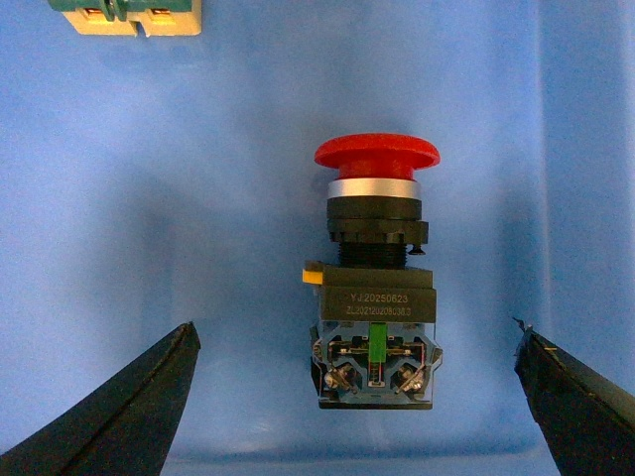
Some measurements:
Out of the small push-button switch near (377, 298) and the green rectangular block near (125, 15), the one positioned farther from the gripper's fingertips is the green rectangular block.
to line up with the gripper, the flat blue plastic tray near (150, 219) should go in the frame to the right.
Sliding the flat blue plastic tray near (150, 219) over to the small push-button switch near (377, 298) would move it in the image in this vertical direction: down.
